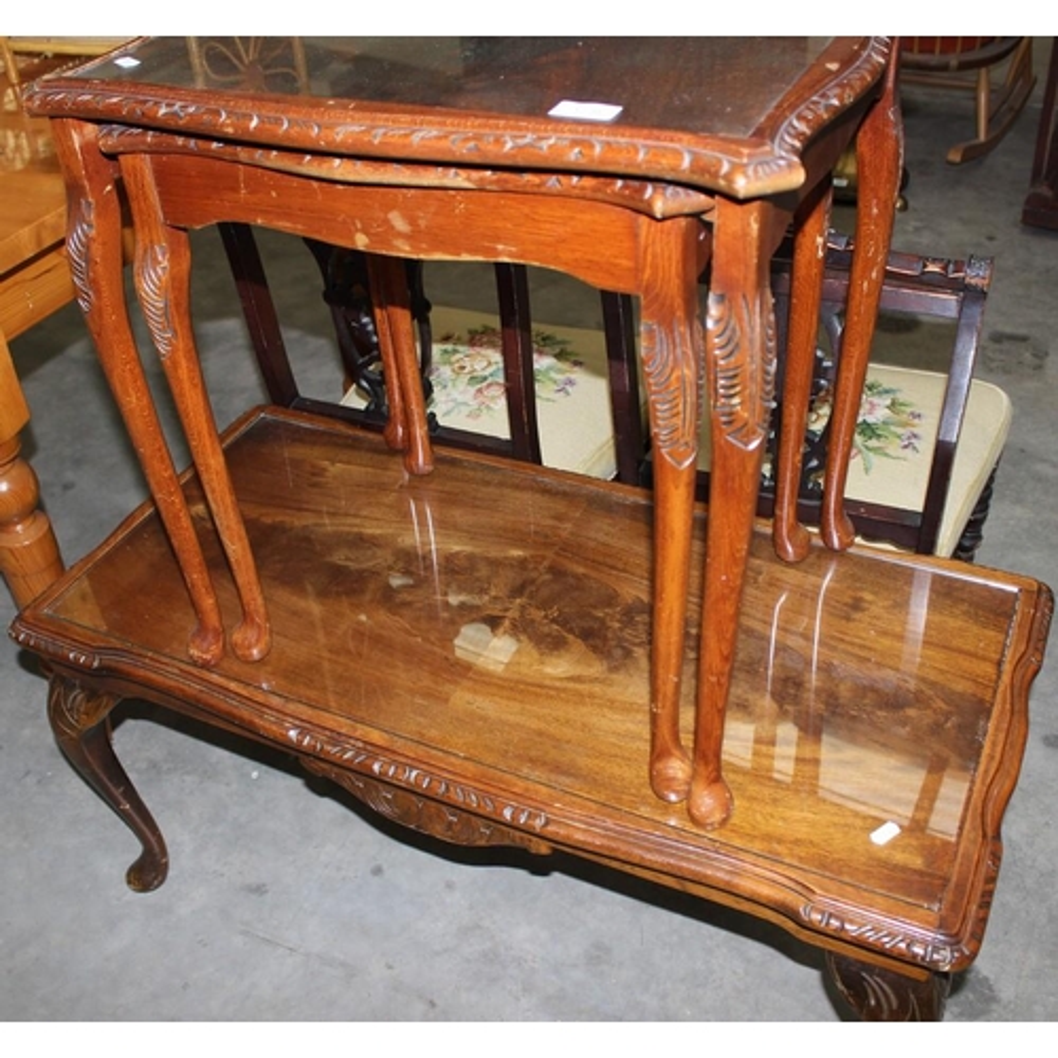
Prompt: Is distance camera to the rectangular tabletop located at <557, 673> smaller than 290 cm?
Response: yes

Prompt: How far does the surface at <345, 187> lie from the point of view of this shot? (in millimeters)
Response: 1603 mm

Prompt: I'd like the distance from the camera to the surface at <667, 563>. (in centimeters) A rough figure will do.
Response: 164 cm

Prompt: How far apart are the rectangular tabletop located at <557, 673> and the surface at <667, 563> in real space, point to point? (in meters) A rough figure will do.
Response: 0.31 m

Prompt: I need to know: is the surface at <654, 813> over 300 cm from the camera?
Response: no

